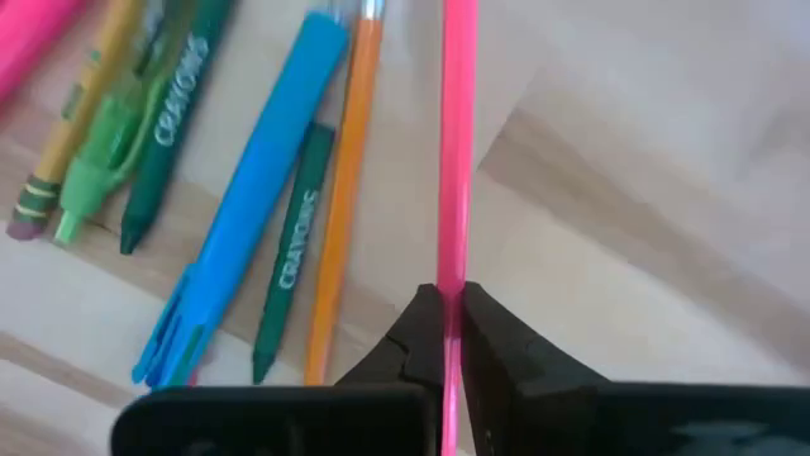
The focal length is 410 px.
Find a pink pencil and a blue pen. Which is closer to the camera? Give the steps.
Pink pencil: at (457, 213), depth ≈ 9.9 cm
Blue pen: at (206, 289), depth ≈ 12.5 cm
Depths: 9.9 < 12.5
Closer to the camera: pink pencil
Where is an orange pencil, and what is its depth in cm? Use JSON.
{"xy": [370, 25], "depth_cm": 12.2}
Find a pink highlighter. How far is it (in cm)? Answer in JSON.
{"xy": [34, 19], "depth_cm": 10.9}
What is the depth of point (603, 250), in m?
0.143
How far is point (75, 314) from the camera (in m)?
0.134
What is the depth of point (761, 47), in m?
0.132
